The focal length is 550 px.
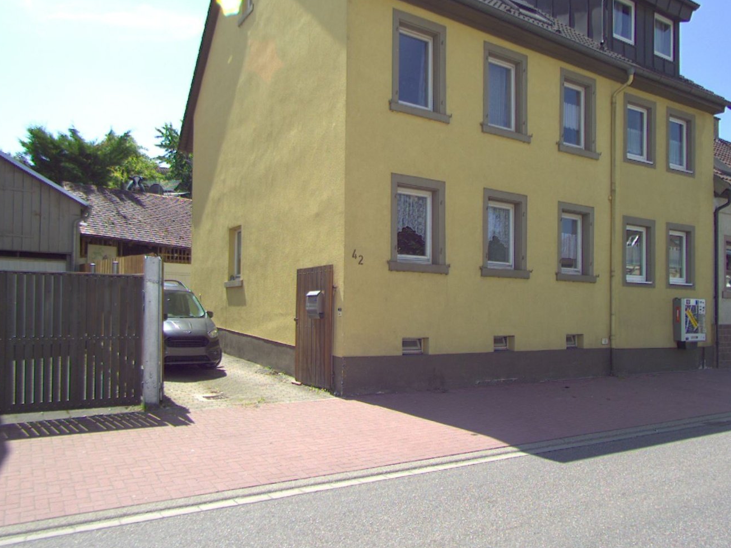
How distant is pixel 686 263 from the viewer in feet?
48.4

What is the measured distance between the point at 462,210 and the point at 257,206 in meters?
4.37

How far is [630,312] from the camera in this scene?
1343cm

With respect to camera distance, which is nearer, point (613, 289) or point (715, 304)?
point (613, 289)

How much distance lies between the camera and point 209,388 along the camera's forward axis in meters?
8.80

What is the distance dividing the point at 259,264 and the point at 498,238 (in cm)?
503

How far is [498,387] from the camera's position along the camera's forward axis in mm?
9911

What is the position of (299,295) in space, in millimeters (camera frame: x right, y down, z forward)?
(-1192, 376, 9824)

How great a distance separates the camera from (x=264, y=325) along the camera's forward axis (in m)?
11.3

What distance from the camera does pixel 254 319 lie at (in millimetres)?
11840

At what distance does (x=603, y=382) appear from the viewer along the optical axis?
36.1 ft

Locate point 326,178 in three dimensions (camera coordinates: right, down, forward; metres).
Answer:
(-0.66, -1.54, 9.37)

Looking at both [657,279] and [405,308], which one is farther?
[657,279]

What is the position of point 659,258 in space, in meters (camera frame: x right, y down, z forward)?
(7.27, -0.35, 14.11)

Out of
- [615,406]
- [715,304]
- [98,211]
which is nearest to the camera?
[615,406]

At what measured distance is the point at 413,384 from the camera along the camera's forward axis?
9661 millimetres

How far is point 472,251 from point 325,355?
3.53 m

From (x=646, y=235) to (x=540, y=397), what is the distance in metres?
6.67

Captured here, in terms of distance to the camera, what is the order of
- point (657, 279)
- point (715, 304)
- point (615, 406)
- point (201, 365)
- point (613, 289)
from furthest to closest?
point (715, 304) > point (657, 279) > point (613, 289) > point (201, 365) > point (615, 406)

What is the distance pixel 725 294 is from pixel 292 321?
41.5ft

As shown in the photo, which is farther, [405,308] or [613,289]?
[613,289]

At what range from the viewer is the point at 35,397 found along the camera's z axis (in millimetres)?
6588

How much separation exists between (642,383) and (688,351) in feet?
15.1
